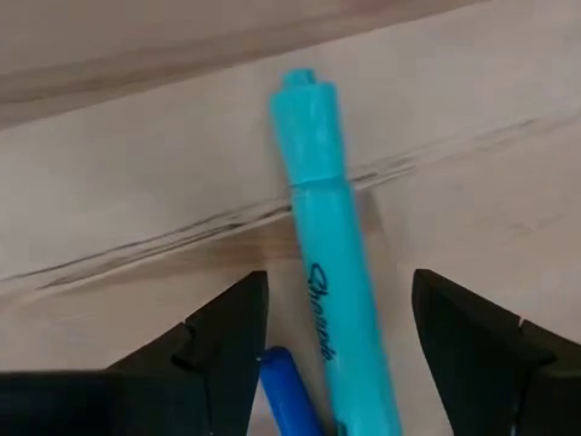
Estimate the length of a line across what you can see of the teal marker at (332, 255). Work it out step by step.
True size: about 1.7 cm
Endpoints: (302, 261), (364, 249)
Size in the image = sqrt((364 - 302)^2 + (261 - 249)^2) = 63 px
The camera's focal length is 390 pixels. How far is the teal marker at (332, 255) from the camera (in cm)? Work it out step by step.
Distance from the camera = focal length * true size / size in the image = 390 * 1.7 / 63 = 10.5 cm
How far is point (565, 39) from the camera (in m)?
0.14
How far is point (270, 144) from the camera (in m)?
0.12
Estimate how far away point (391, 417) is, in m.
0.11
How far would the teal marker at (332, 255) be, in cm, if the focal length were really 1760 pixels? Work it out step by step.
Distance from the camera = focal length * true size / size in the image = 1760 * 1.7 / 63 = 47.5 cm
